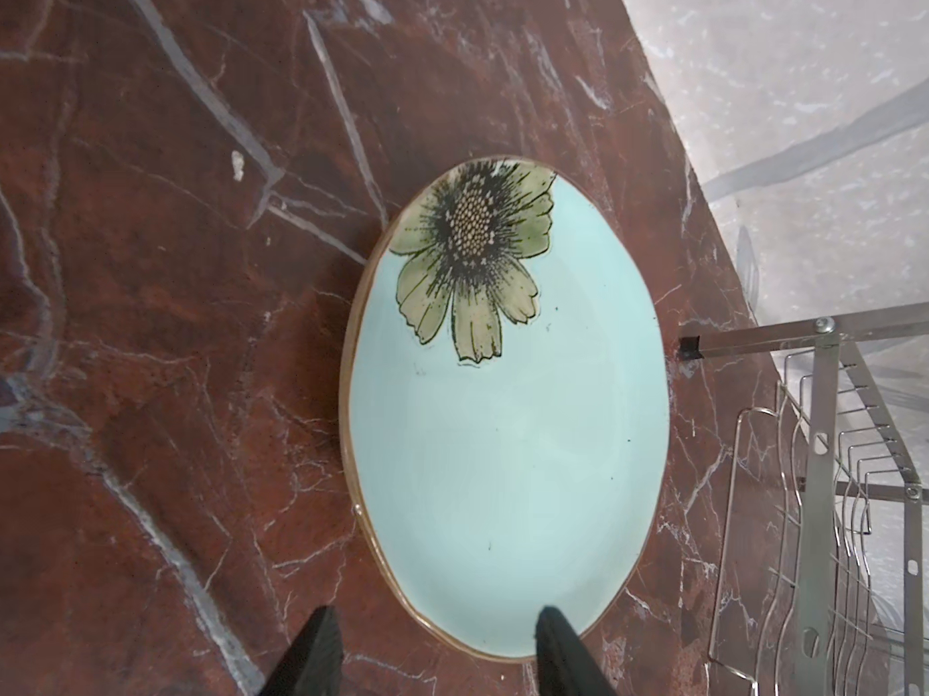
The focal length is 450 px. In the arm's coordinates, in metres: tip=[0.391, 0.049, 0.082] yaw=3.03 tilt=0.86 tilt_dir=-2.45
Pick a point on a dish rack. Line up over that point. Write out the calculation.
Dish rack: at (820, 642)
Where the gripper would land: (302, 561)
Offset right in the picture ≈ 0.225 m
Offset up in the picture ≈ -0.056 m
Picture right, in the arm's axes = (cos(yaw), sin(yaw)) = (cos(3.03), sin(3.03)) = (-0.994, 0.111)
Picture up, in the arm's axes = (-sin(yaw), cos(yaw)) = (-0.111, -0.994)
Move = offset right · picture right + offset up · picture up = 0.225 · (-0.994, 0.111) + (-0.056) · (-0.111, -0.994) = (-0.217, 0.081) m
Goal = tip + move = (0.391, 0.049) + (-0.217, 0.081) = (0.174, 0.130) m
Distance to move = √((-0.217)² + 0.081²) = 0.232 m
Lined up already (within 0.02 m)? 0.232 ≥ 0.02, so no
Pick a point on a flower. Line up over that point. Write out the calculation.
Flower: at (476, 224)
Where the gripper would land: (302, 561)
Offset right in the picture ≈ 0.065 m
Offset up in the picture ≈ 0.121 m
Picture right, in the arm's axes = (cos(yaw), sin(yaw)) = (cos(3.03), sin(3.03)) = (-0.994, 0.111)
Picture up, in the arm's axes = (-sin(yaw), cos(yaw)) = (-0.111, -0.994)
Move = offset right · picture right + offset up · picture up = 0.065 · (-0.994, 0.111) + 0.121 · (-0.111, -0.994) = (-0.078, -0.113) m
Goal = tip + move = (0.391, 0.049) + (-0.078, -0.113) = (0.313, -0.064) m
Distance to move = √((-0.078)² + (-0.113)²) = 0.137 m
Lined up already (within 0.02 m)? 0.137 ≥ 0.02, so no
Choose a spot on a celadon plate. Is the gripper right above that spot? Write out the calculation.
Celadon plate: at (508, 414)
Where the gripper would land: (302, 561)
Offset right in the picture ≈ 0.090 m
Offset up in the picture ≈ 0.046 m
Picture right, in the arm's axes = (cos(yaw), sin(yaw)) = (cos(3.03), sin(3.03)) = (-0.994, 0.111)
Picture up, in the arm's axes = (-sin(yaw), cos(yaw)) = (-0.111, -0.994)
Move = offset right · picture right + offset up · picture up = 0.090 · (-0.994, 0.111) + 0.046 · (-0.111, -0.994) = (-0.095, -0.036) m
Goal = tip + move = (0.391, 0.049) + (-0.095, -0.036) = (0.296, 0.013) m
Distance to move = √((-0.095)² + (-0.036)²) = 0.102 m
Lined up (within 0.02 m)? 0.102 ≥ 0.02, so no
